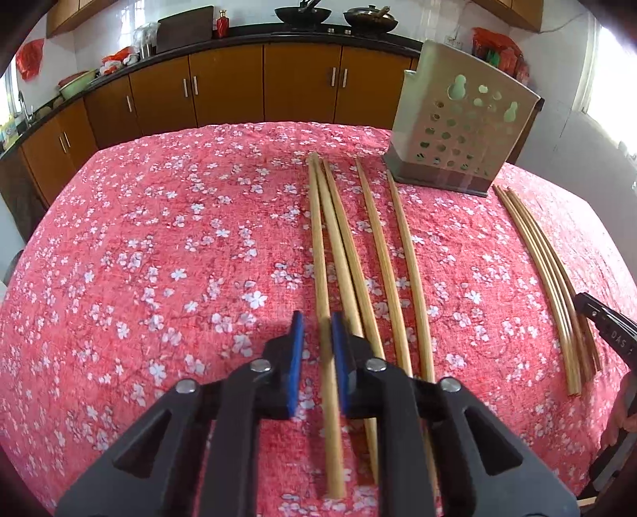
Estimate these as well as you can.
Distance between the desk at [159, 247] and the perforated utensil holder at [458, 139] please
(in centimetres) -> 27.1
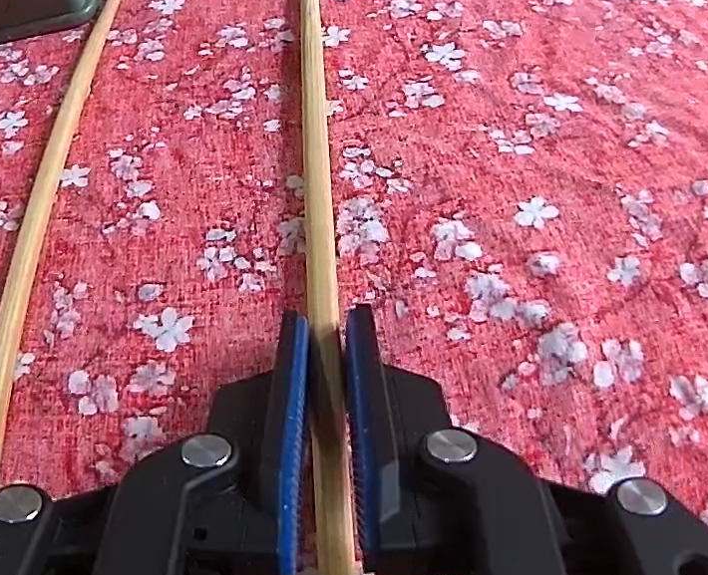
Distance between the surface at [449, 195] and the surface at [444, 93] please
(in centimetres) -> 4.0
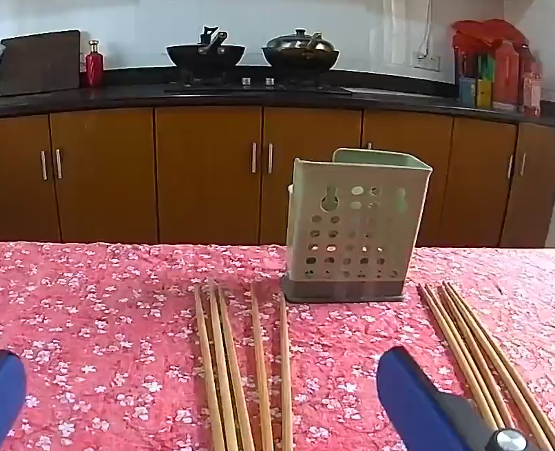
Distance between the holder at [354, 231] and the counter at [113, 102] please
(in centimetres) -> 121.2
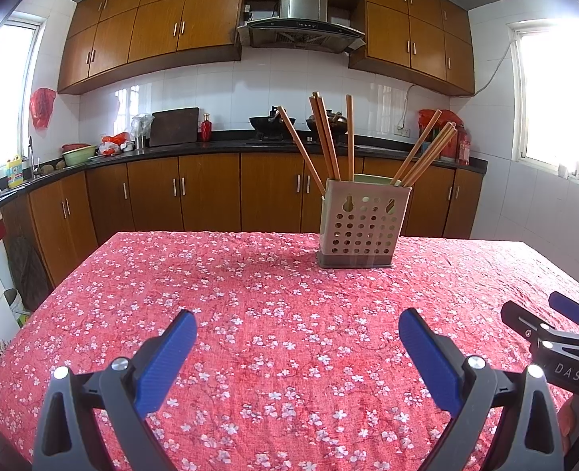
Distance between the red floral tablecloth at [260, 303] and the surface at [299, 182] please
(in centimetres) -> 123.9
